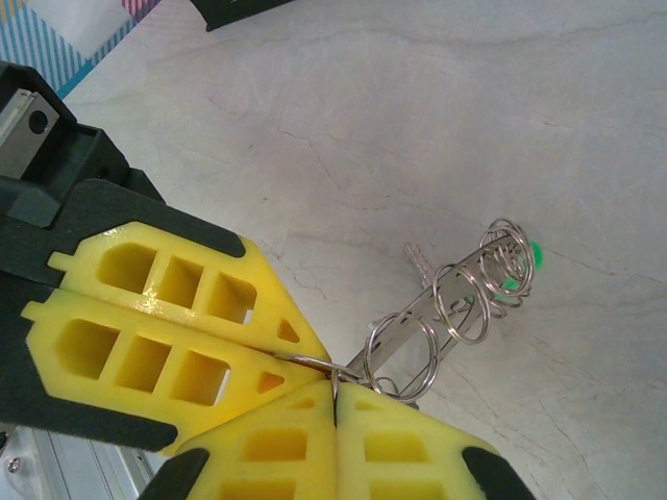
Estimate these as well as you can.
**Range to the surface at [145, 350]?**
3.4 in

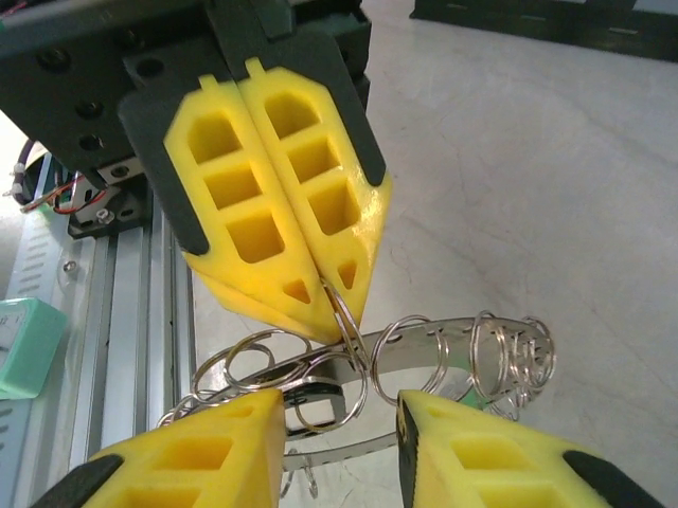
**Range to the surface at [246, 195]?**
3.8 in

